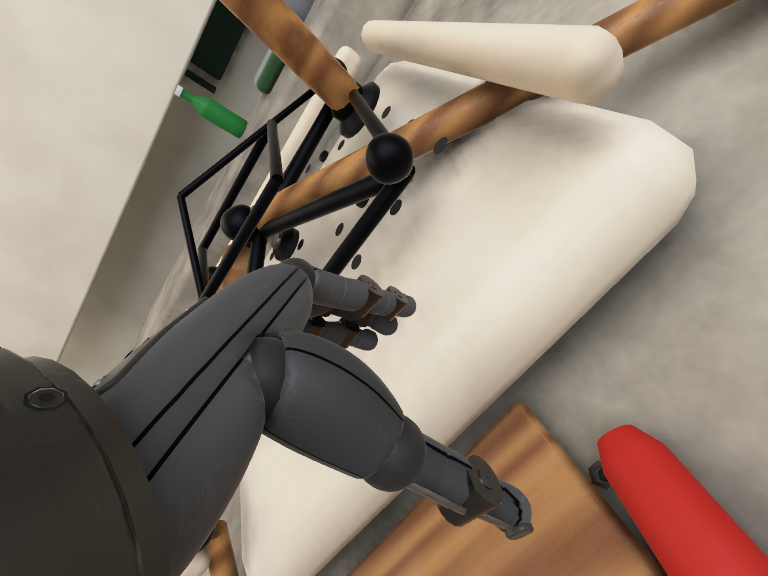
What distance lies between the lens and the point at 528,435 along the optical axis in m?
0.340

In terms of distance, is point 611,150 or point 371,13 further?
point 371,13

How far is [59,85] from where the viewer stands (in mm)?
1138

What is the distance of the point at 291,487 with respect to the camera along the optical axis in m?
0.441

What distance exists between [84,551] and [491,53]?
371 millimetres

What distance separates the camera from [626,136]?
0.915 ft

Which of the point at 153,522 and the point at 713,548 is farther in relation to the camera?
the point at 713,548

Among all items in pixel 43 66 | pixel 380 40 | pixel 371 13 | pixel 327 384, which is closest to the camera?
pixel 327 384

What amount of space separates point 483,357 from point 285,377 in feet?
0.905

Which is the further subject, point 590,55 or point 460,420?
point 460,420

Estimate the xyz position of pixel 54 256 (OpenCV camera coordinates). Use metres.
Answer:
(-1.280, -0.122, 1.410)

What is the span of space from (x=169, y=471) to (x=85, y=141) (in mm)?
1629

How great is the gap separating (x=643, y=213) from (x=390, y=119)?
0.422m

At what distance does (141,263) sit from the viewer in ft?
6.099

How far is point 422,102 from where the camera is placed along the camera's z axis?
0.525 m

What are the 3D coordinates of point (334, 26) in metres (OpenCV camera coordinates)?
(-0.131, -0.691, 0.959)

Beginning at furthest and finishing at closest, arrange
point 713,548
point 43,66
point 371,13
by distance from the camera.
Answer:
1. point 43,66
2. point 371,13
3. point 713,548

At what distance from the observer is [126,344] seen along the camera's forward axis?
2093mm

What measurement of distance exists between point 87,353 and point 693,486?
2.616 m

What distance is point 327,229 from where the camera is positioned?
0.626 meters

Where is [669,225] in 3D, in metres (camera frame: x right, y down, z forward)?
(0.229, -0.050, 0.291)

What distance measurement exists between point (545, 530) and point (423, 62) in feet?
1.680

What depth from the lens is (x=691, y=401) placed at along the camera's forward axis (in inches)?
10.84
